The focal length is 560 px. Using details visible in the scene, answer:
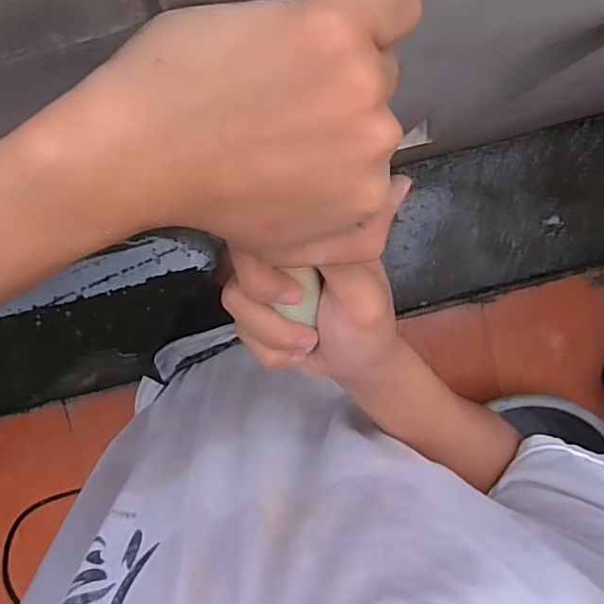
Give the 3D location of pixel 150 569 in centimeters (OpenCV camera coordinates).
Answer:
(-7.5, 13.2, 27.2)

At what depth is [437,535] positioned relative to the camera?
27.6cm

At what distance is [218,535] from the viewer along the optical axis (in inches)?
11.27

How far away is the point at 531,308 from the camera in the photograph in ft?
5.365

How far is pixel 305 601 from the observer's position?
0.240m

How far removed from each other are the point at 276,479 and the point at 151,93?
239mm

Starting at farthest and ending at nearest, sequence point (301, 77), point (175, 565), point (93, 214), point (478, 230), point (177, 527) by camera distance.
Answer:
point (478, 230)
point (177, 527)
point (175, 565)
point (93, 214)
point (301, 77)

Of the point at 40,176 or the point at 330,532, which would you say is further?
the point at 330,532

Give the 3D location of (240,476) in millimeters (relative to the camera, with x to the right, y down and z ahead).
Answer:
(-38, 107, 341)

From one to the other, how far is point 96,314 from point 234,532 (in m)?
1.417

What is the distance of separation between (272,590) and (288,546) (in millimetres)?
30

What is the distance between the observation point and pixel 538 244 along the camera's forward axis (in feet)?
5.378

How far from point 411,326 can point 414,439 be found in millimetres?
1293

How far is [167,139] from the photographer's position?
0.572 ft

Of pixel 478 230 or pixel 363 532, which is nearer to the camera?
pixel 363 532

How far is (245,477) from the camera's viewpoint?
339 millimetres

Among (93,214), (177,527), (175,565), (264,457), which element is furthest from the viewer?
(264,457)

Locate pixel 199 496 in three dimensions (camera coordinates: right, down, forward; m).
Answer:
(-0.060, 0.114, 0.324)

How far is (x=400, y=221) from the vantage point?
160.0 centimetres

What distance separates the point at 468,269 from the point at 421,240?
15.6 cm

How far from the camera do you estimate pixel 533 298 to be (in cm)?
163.6

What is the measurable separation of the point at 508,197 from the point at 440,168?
0.694ft

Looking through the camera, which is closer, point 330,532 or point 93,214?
point 93,214
